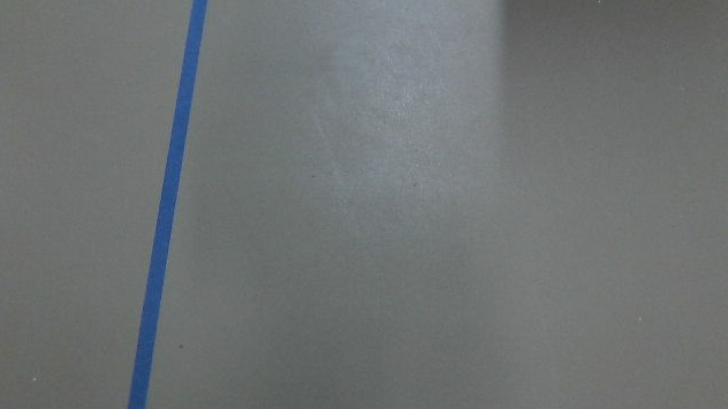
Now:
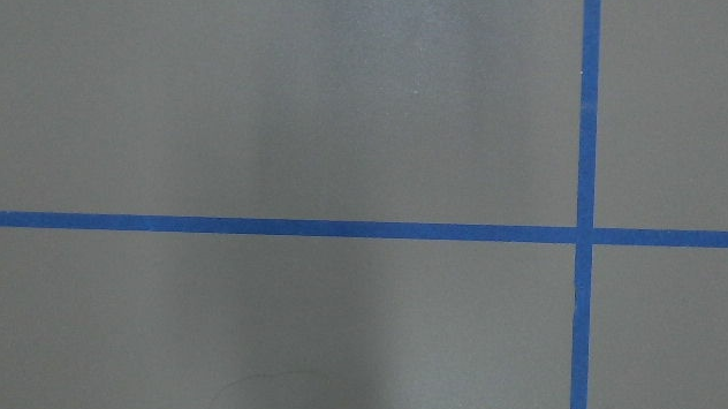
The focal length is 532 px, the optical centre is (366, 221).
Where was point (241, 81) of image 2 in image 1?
[460, 301]
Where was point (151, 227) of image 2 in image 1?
out of view
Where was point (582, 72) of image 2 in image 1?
out of view
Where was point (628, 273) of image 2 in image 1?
out of view
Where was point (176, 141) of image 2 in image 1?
[392, 363]
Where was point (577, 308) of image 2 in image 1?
out of view
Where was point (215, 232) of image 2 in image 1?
out of view
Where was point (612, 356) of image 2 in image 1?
out of view
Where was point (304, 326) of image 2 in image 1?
out of view
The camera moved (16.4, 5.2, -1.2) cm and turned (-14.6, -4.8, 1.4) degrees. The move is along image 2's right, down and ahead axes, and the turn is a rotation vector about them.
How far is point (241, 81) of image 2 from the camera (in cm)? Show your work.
In image 1: (460, 301)
Lens distortion: small
Corrected for the turn = (460, 301) rotated by (14.6, 4.8, -1.4) degrees = (507, 162)
Disparity in x = 507 - 241 = 266 px
Pixels from centre = 507 - 366 = 141 px
Depth = (focal length * move right - pixels from centre * move ahead) / disparity = (532 * 16.4 - 141 * (-1.2)) / 266 = (8724.8 - (-169.2)) / 266 = 8894 / 266 = 33.4 cm
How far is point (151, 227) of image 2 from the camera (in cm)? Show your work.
In image 1: out of view, so can't triangulate
Estimated depth ~ 33.9 cm
